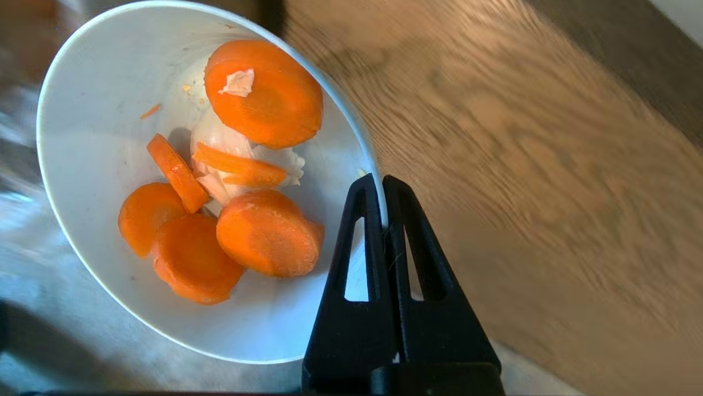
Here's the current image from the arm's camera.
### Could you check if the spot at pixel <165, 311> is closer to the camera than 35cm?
Yes

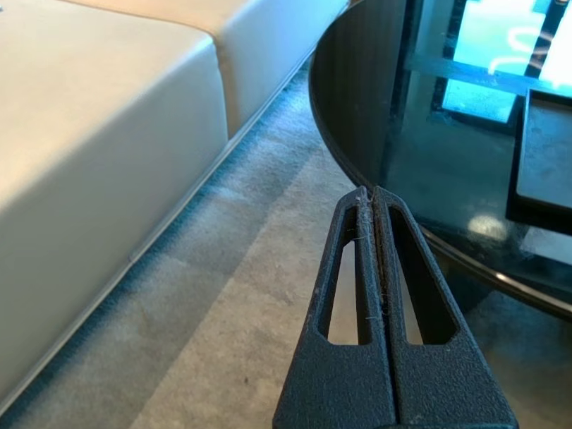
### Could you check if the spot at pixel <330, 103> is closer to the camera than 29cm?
No

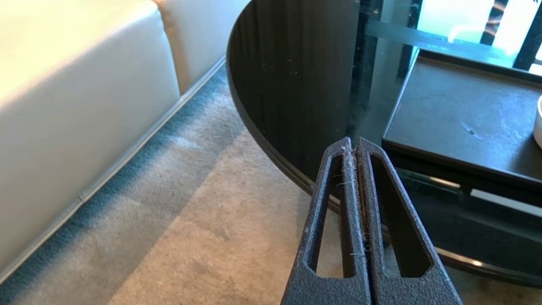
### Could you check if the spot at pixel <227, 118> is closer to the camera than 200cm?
Yes

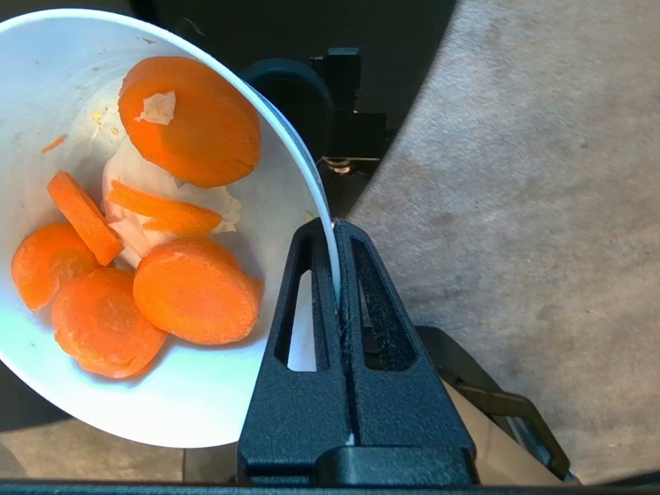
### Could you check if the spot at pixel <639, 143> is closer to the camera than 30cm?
No

